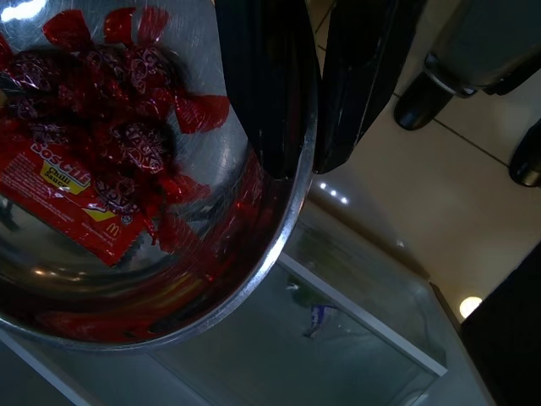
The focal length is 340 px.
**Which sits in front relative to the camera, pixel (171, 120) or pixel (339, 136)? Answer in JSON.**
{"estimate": "pixel (339, 136)"}

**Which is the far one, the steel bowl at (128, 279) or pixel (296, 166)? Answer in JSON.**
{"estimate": "steel bowl at (128, 279)"}

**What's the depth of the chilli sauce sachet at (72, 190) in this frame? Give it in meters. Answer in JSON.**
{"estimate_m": 0.148}

